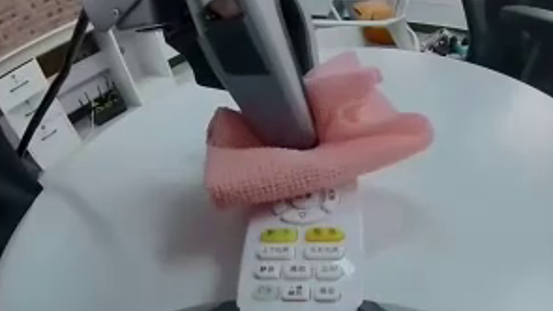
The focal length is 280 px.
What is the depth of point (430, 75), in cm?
27.1
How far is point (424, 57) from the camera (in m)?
0.306
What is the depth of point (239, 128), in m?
0.145
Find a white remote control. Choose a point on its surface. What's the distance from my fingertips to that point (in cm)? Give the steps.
Where the fingertips would meet: at (284, 299), depth ~ 10.7 cm
White remote control: at (302, 253), depth ~ 11.6 cm
Forward = object depth - fingertip depth = 11.6 - 10.7 = 0.9 cm
Right of the fingertips ~ 0.7 cm
Down from the fingertips ~ -1.6 cm
Total distance = sqrt(forward**2 + right**2 + down**2) = sqrt(0.9**2 + 0.7**2 + (-1.6)**2) = 2.0 cm
